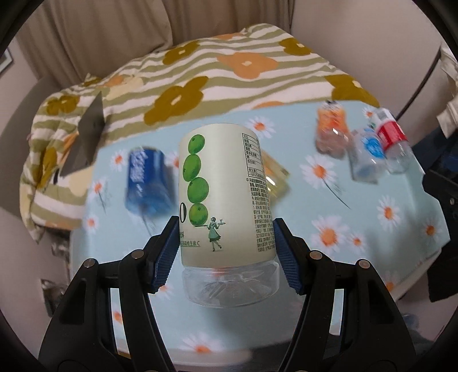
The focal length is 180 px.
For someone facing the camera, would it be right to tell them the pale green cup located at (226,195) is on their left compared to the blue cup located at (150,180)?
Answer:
Yes
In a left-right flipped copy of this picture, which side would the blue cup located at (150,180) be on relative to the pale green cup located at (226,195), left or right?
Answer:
Right
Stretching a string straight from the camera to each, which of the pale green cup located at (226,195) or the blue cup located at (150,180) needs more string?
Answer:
The blue cup
